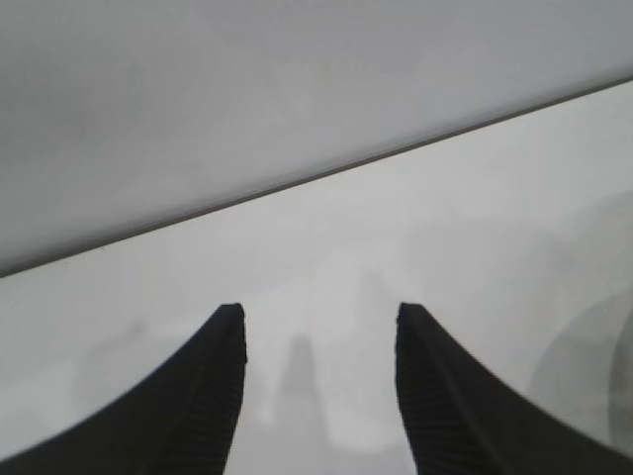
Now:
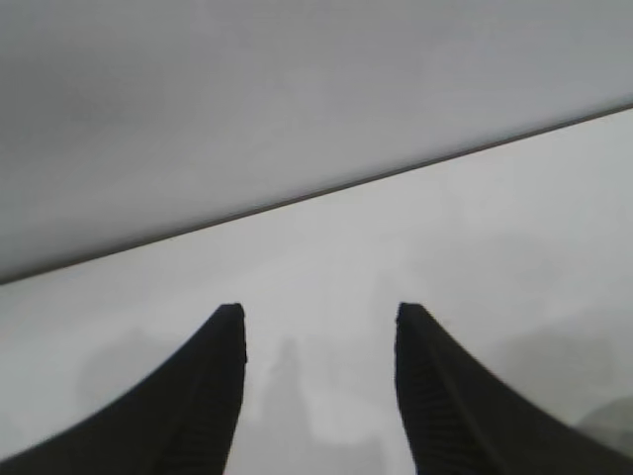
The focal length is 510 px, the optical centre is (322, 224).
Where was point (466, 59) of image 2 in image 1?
[426, 31]
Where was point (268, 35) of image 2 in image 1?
out of view
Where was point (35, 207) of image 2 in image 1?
out of view
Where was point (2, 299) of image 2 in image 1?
out of view
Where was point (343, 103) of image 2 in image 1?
[288, 86]
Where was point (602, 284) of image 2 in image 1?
[592, 280]
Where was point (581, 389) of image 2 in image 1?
[570, 399]
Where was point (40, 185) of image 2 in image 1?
out of view
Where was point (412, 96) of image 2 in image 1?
[369, 76]
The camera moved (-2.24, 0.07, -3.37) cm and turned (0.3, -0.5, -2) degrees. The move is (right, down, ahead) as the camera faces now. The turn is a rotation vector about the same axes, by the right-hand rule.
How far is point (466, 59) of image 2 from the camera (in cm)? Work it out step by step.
Match in image 1: (426, 31)
Lens distortion: small
Without the rotation = (426, 31) rotated by (-0.3, 0.5, 2) degrees = (437, 38)
Disparity in x = 437 - 466 = -29 px
Pixels from centre = 437 - 322 = 115 px
Depth = (focal length * move right - pixels from centre * move ahead) / disparity = (510 * (-2.24) - 115 * (-3.37)) / (-29) = (-1142.4 - (-387.55)) / (-29) = -754.85 / (-29) = 26.0 cm
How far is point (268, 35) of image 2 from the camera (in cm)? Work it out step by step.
Match in image 1: out of view, so can't triangulate
Depth by eye ~ 20.2 cm
